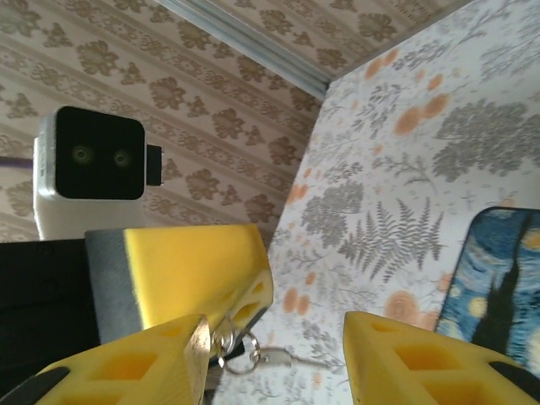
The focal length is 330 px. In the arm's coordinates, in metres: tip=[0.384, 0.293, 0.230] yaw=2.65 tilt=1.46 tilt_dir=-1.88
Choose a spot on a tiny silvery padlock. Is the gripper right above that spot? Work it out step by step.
Tiny silvery padlock: pixel (221, 338)
Going straight down, the gripper lands: right of the picture
Gap right in the picture: about -0.028 m
Gap up in the picture: about 0.009 m
Picture right, in the arm's axes = (cos(yaw), sin(yaw)) = (cos(2.65), sin(2.65)) = (-0.882, 0.472)
Picture up, in the arm's axes = (-sin(yaw), cos(yaw)) = (-0.472, -0.882)
Move = gap right * picture right + gap up * picture up = -0.028 * (-0.882, 0.472) + 0.009 * (-0.472, -0.882) = (0.020, -0.021) m
Goal = tip + move = (0.384, 0.293) + (0.020, -0.021) = (0.404, 0.272) m
Distance to move = sqrt(0.020^2 + (-0.021)^2) = 0.029 m
Lined up (within 0.02 m)? 0.029 >= 0.02, so no
